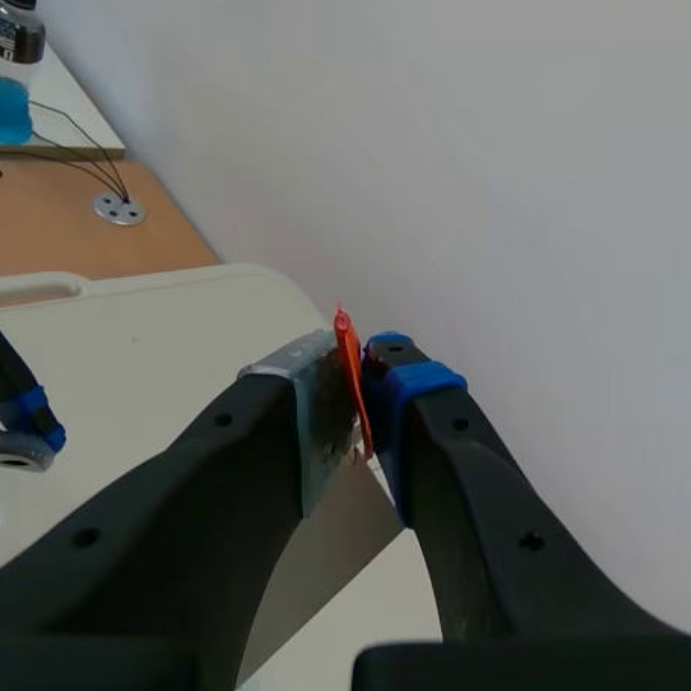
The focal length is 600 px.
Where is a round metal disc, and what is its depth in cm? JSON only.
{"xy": [123, 214], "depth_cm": 92.2}
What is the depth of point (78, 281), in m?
0.52
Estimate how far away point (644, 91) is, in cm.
52.4
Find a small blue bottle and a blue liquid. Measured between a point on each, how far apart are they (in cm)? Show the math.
Small blue bottle: pixel (11, 25), depth ≈ 77.3 cm
Blue liquid: pixel (5, 109), depth ≈ 86.6 cm
Difference in the image plane ≈ 10.5 cm
Depth difference = 86.6 - 77.3 = 9.3 cm
Total distance = √(difference in the image plane² + depth difference²) = √(10.5² + 9.3²) = 14.0 cm
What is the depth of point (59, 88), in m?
1.03
